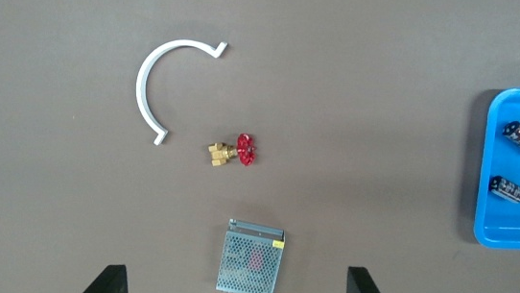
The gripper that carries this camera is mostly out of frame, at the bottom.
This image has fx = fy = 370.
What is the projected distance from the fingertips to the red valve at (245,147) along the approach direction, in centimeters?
~42.6 cm

